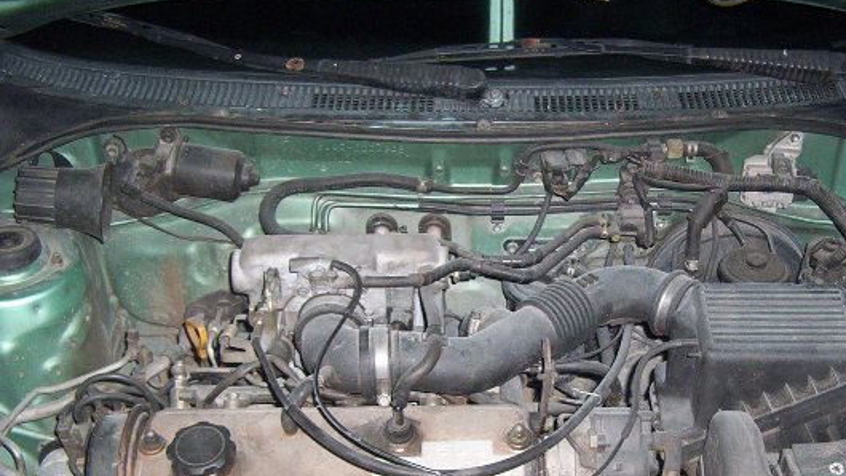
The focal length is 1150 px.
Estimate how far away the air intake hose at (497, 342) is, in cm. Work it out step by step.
Edges: (305, 366), (694, 301)
True span: about 40.7 cm
Apparent span = sqrt((694 - 305)^2 + (366 - 301)^2) = 394 px
Depth = focal length * true span / apparent span = 1150 * 40.7 / 394 = 118.8 cm
